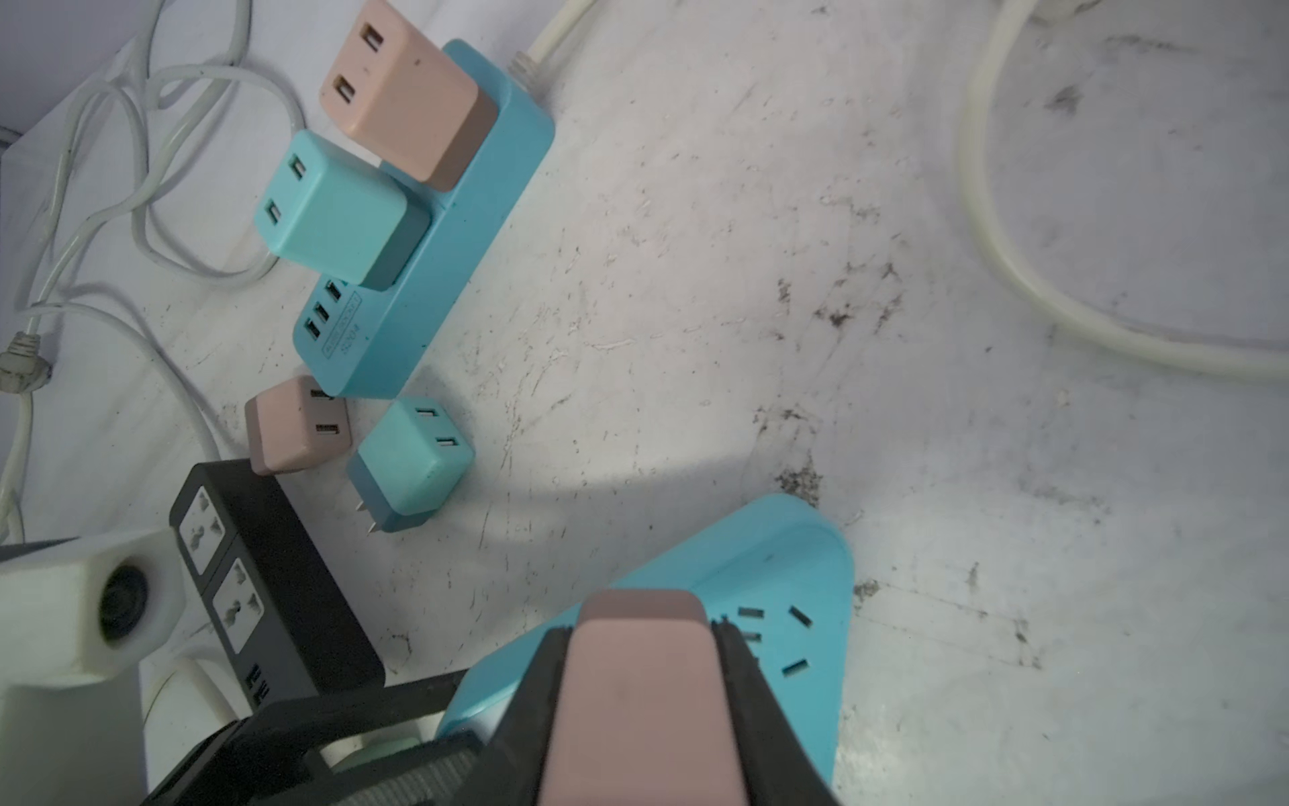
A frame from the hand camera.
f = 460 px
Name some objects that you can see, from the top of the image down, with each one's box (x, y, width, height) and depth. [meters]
white cable: [508, 0, 88, 94]; 0.202 m
white cable: [127, 0, 172, 288]; 0.360 m
blue power strip: [293, 40, 261, 359]; 0.211 m
white cable: [28, 65, 275, 268]; 0.323 m
white cable: [132, 65, 173, 223]; 0.282 m
teal power adapter: [254, 130, 176, 204]; 0.163 m
white cable: [21, 303, 199, 158]; 0.290 m
teal power adapter: [346, 398, 129, 134]; 0.202 m
black power strip: [169, 459, 216, 250]; 0.221 m

